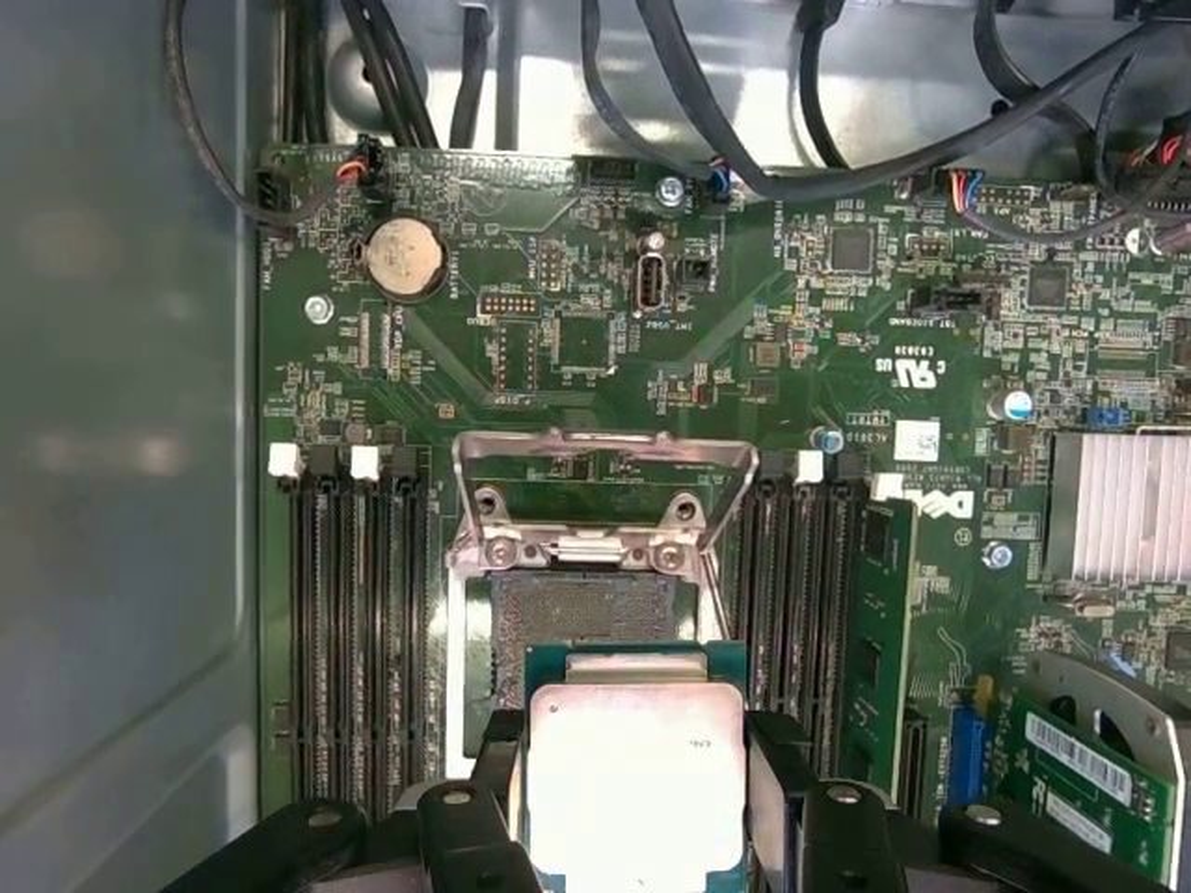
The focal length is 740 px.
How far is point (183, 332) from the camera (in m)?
0.17
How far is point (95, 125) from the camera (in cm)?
13.2
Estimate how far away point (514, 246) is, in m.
0.20
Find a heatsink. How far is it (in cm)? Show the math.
Position in the image: (1123, 484)
Edges: (1118, 434), (1118, 583)
Apparent span = 583 - 434 = 149 px
Physical span ≈ 4.3 cm
Depth = focal length × physical span / apparent span = 740 × 4.3 / 149 = 21.4 cm
